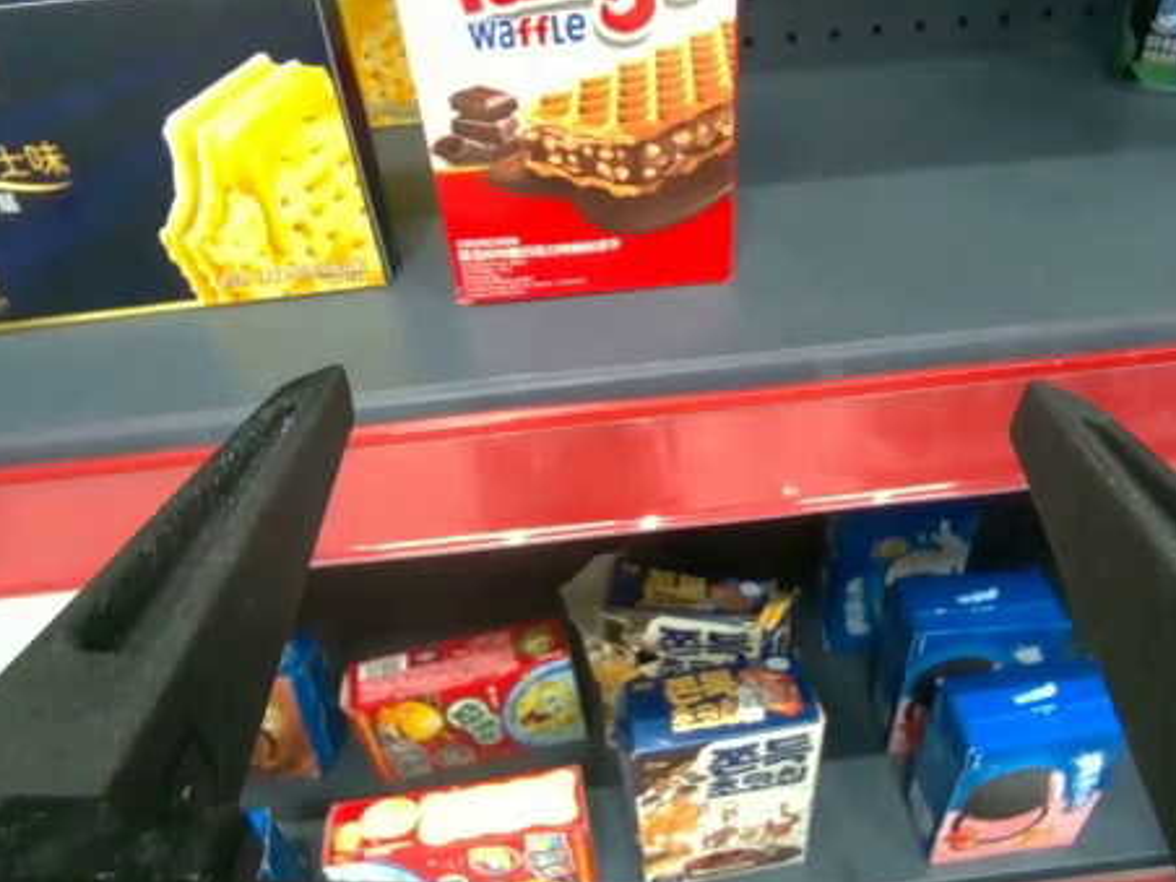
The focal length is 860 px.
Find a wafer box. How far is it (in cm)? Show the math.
Pixel: (581, 118)
Edges: (425, 139), (737, 139)
Apparent size = 737 - 425 = 312 px
Physical size ≈ 9.6 cm
Distance from the camera = focal length · physical size / apparent size = 860 · 9.6 / 312 = 26.5 cm
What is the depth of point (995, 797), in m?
0.486
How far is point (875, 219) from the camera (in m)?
0.335
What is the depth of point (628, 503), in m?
0.261
